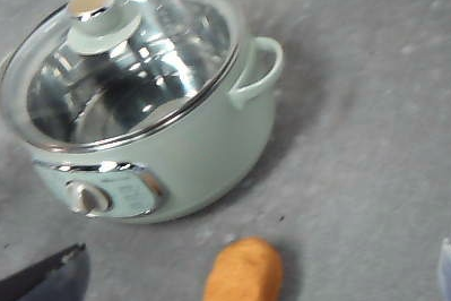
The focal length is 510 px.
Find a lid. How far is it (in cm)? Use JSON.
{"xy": [139, 46], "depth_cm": 53.6}
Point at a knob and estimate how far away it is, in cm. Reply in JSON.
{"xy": [87, 199], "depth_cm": 44.3}
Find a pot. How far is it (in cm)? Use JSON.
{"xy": [137, 95], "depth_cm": 57.2}
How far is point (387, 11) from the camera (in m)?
0.626
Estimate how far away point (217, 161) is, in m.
0.459
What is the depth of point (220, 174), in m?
0.471
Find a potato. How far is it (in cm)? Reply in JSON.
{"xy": [242, 287], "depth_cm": 39.8}
